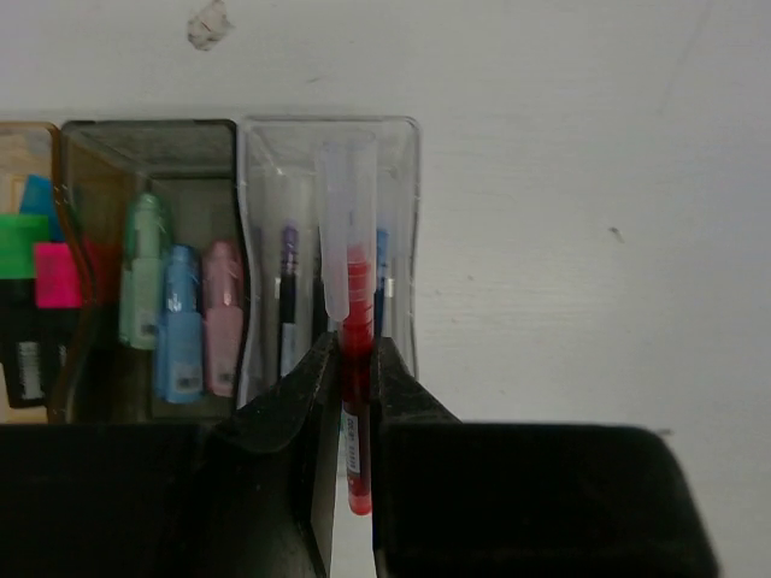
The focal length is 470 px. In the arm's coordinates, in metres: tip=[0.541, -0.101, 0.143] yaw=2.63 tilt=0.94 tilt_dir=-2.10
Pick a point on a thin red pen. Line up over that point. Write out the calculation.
Thin red pen: pixel (357, 283)
Spot straight below the gripper: (359, 346)
Offset right in the image: about 0.001 m
Offset up in the image: about 0.017 m
Image right, in the arm's axes = (cos(yaw), sin(yaw)) = (cos(2.63), sin(2.63)) = (-0.872, 0.490)
Image up, in the arm's axes = (-sin(yaw), cos(yaw)) = (-0.490, -0.872)
Move = offset right * image right + offset up * image up = 0.001 * (-0.872, 0.490) + 0.017 * (-0.490, -0.872) = (-0.009, -0.014) m
Goal = tip + move = (0.541, -0.101) + (-0.009, -0.014) = (0.532, -0.115) m
Length of the move = sqrt((-0.009)^2 + (-0.014)^2) = 0.017 m
Lined up to begin with (within 0.02 m)? 0.017 < 0.02, so yes
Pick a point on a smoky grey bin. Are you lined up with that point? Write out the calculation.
Smoky grey bin: pixel (146, 142)
Spot straight below the gripper: (359, 346)
Offset right in the image: about -0.106 m
Offset up in the image: about 0.094 m
Image right, in the arm's axes = (cos(yaw), sin(yaw)) = (cos(2.63), sin(2.63)) = (-0.872, 0.490)
Image up, in the arm's axes = (-sin(yaw), cos(yaw)) = (-0.490, -0.872)
Move = offset right * image right + offset up * image up = -0.106 * (-0.872, 0.490) + 0.094 * (-0.490, -0.872) = (0.046, -0.134) m
Goal = tip + move = (0.541, -0.101) + (0.046, -0.134) = (0.587, -0.235) m
Length of the move = sqrt(0.046^2 + (-0.134)^2) = 0.142 m
Lined up (within 0.02 m)? 0.142 >= 0.02, so no
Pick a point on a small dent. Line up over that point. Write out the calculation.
Small dent: pixel (209, 22)
Spot straight below the gripper: (359, 346)
Offset right in the image: about -0.091 m
Offset up in the image: about 0.182 m
Image right, in the arm's axes = (cos(yaw), sin(yaw)) = (cos(2.63), sin(2.63)) = (-0.872, 0.490)
Image up, in the arm's axes = (-sin(yaw), cos(yaw)) = (-0.490, -0.872)
Move = offset right * image right + offset up * image up = -0.091 * (-0.872, 0.490) + 0.182 * (-0.490, -0.872) = (-0.010, -0.203) m
Goal = tip + move = (0.541, -0.101) + (-0.010, -0.203) = (0.531, -0.304) m
Length of the move = sqrt((-0.010)^2 + (-0.203)^2) = 0.203 m
Lined up to begin with (within 0.02 m)? 0.203 >= 0.02, so no
